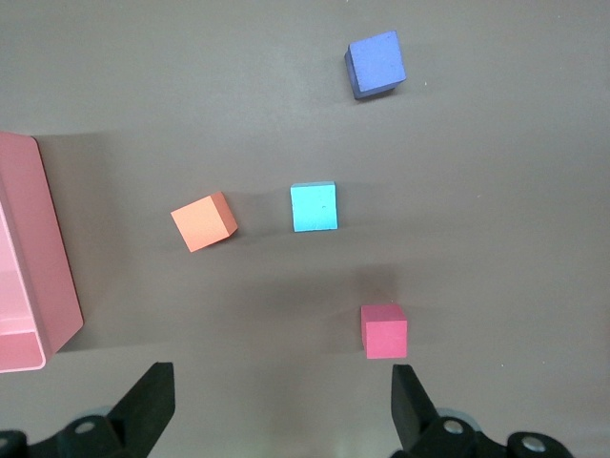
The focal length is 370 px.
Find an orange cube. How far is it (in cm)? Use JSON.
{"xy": [206, 221], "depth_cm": 49.3}
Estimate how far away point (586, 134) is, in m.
0.521
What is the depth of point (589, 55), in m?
0.498
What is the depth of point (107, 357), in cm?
60.9
